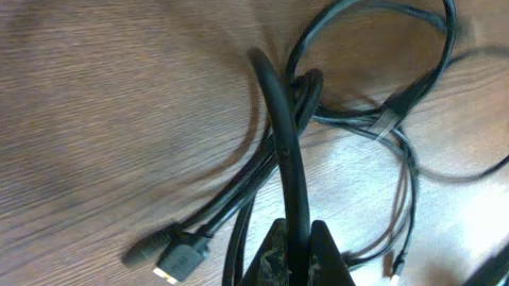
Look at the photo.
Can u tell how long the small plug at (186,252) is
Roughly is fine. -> From one end to the other, the small plug at (186,252) is roughly 4 cm.
